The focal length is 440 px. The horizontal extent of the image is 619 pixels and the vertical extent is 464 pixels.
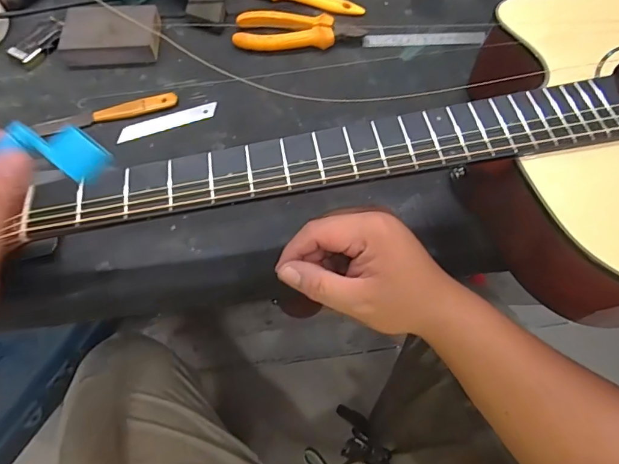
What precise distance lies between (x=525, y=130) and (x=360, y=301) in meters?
0.18

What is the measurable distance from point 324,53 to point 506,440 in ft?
1.39

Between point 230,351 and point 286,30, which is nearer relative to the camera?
point 286,30

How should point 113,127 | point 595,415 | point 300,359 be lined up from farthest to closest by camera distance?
point 300,359 → point 113,127 → point 595,415

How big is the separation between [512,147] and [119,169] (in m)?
0.36

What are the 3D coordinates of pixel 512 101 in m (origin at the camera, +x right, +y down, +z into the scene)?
(0.162, -0.105, 0.335)

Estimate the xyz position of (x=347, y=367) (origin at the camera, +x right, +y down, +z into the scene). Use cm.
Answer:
(8.9, 31.0, 105.5)

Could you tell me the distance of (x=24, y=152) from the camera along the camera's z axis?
0.25 meters

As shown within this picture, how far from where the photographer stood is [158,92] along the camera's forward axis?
0.47 metres

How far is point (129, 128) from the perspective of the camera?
1.467 feet

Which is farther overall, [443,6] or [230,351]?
[230,351]

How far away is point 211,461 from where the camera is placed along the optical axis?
0.51 m

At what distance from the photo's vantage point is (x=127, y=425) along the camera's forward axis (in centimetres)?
49.8

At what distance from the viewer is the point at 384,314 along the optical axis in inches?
12.82

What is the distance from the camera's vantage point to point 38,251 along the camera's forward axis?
0.38m

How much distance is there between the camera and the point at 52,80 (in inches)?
18.64

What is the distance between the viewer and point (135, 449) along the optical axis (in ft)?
1.60

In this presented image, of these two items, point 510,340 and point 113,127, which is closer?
point 510,340

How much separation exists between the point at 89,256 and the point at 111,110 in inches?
6.29

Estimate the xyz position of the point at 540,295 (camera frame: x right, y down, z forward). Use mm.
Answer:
(193, 52, 369)

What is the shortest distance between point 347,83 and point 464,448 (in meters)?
0.41

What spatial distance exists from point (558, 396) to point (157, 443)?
39.5cm

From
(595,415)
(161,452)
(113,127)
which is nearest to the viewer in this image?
(595,415)
